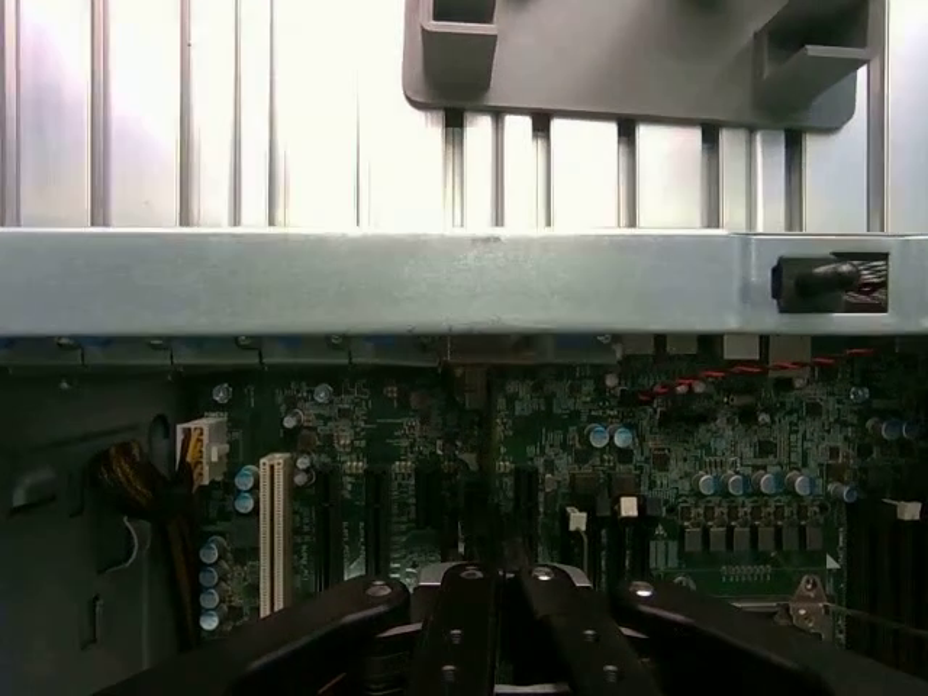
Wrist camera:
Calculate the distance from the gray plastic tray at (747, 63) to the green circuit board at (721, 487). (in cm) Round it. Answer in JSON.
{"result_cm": 19}

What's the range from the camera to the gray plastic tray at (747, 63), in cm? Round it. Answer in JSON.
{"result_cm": 26}

